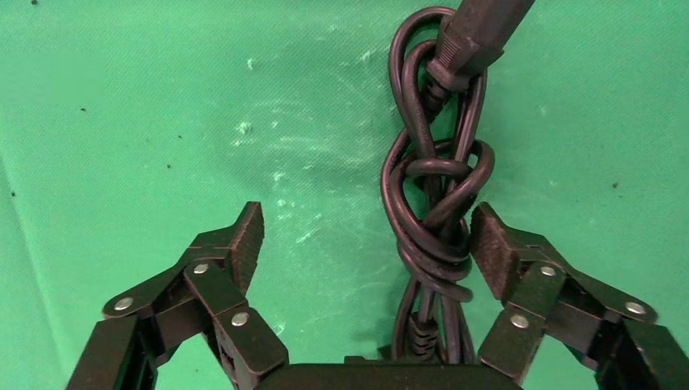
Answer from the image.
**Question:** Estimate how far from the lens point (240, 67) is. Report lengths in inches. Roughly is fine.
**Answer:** Around 7 inches.

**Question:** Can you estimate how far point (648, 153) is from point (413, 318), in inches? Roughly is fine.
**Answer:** Estimated: 6 inches.

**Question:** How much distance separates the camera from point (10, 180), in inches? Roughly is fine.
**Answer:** Close to 8 inches.

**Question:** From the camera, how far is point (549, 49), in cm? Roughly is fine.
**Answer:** Point (549, 49) sits about 16 centimeters away.

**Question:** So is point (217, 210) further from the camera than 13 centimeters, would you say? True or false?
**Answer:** True

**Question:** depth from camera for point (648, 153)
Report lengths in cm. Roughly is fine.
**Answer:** 17 centimeters, roughly.

